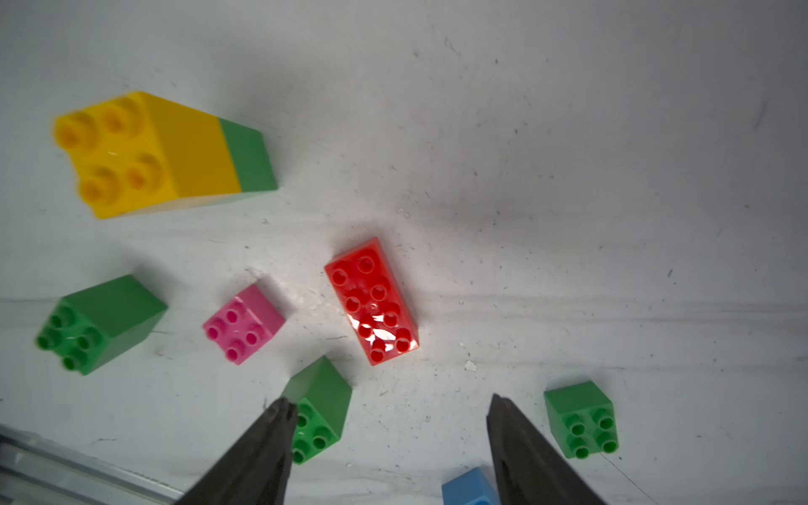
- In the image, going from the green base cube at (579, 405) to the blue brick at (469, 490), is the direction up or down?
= down
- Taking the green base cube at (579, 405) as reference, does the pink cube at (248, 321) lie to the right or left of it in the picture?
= left
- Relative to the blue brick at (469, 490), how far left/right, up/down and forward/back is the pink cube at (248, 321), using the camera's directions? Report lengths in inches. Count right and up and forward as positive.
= [-5.5, 4.5, -1.1]
